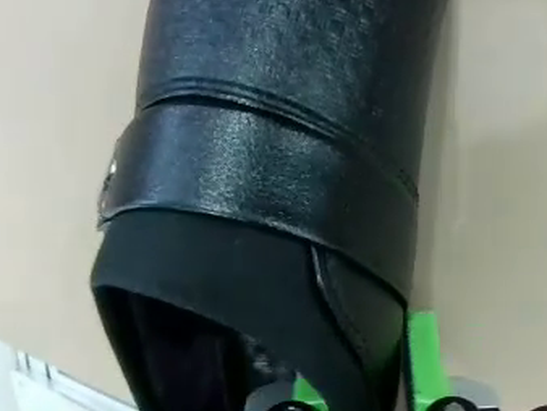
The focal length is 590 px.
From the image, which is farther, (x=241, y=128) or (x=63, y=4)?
(x=63, y=4)

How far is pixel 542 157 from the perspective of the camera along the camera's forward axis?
0.16 metres

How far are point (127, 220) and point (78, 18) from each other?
5.68 inches

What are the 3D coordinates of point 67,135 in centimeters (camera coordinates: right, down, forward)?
(-9.0, -2.9, 24.4)

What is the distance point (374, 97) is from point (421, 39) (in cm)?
2.4

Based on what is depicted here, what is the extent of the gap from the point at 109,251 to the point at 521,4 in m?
0.13

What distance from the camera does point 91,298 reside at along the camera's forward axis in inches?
10.68

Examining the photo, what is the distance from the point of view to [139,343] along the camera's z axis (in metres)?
0.14

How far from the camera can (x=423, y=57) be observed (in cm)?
13.0

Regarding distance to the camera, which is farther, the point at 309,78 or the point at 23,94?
the point at 23,94

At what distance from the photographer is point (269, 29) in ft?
0.37

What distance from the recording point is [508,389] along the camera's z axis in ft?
0.64

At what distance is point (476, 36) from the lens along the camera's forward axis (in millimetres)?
161

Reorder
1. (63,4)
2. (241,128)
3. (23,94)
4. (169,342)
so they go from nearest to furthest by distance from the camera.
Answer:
(241,128), (169,342), (63,4), (23,94)

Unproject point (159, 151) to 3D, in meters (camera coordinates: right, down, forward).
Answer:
(-0.022, -0.010, 0.113)

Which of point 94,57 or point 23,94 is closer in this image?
point 94,57

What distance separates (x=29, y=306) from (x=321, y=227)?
24.0 centimetres

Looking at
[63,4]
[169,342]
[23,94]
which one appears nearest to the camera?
[169,342]

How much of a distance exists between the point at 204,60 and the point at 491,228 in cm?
11.1

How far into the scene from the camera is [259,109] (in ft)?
0.36

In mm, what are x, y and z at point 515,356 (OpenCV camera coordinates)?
(83, 54, 189)

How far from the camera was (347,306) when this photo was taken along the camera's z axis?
0.365 ft

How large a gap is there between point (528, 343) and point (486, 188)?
2.30 inches
